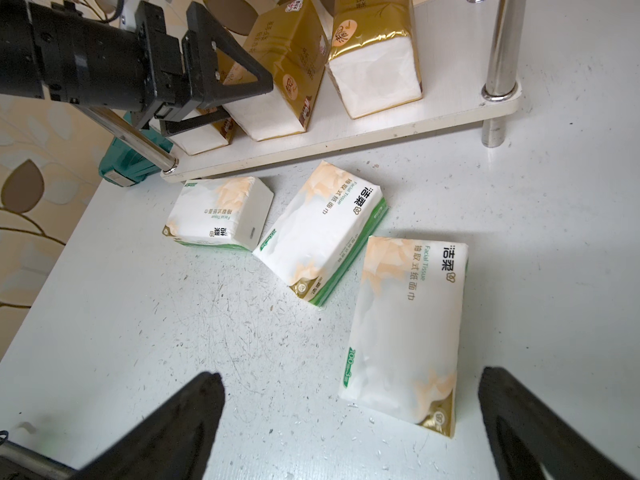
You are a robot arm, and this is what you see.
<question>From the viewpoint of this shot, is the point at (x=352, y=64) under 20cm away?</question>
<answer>Nope.</answer>
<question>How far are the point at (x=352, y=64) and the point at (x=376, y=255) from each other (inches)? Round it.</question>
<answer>About 7in.</answer>
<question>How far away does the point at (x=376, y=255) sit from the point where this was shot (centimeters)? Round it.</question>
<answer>It's 25cm away.</answer>
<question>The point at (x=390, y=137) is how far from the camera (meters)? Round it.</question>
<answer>That's 0.30m.</answer>
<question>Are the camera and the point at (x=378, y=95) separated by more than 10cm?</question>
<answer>Yep.</answer>
